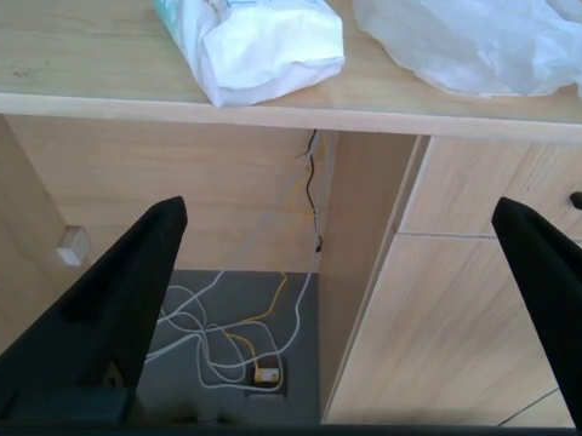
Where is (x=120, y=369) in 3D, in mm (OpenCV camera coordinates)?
(-37, 33, 88)

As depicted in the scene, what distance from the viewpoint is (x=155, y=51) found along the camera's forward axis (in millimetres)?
364

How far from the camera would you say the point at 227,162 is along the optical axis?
0.994 metres

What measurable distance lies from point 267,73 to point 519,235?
22.8cm

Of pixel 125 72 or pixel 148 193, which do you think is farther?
pixel 148 193

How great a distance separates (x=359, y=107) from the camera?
309 millimetres

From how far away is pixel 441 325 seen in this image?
22.88 inches

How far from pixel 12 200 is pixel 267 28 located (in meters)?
0.911

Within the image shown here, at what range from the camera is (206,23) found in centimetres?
28.3

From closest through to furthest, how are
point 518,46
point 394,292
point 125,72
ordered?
point 518,46 → point 125,72 → point 394,292

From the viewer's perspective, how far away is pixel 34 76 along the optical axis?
1.074 feet

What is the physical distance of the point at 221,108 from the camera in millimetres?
300

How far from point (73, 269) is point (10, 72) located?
99.7 centimetres

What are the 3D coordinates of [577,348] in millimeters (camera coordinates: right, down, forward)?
(65, 30, 87)

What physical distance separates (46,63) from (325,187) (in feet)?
2.316

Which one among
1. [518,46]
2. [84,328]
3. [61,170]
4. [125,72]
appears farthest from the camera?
[61,170]

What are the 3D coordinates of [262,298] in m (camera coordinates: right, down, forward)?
(-0.088, 0.255, 1.270)

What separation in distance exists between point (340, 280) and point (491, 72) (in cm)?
55.5

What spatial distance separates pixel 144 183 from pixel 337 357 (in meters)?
0.652

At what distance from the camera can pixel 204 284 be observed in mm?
1305

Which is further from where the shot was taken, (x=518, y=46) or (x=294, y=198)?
(x=294, y=198)

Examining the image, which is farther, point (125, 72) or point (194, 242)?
point (194, 242)

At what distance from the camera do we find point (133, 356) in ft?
0.308
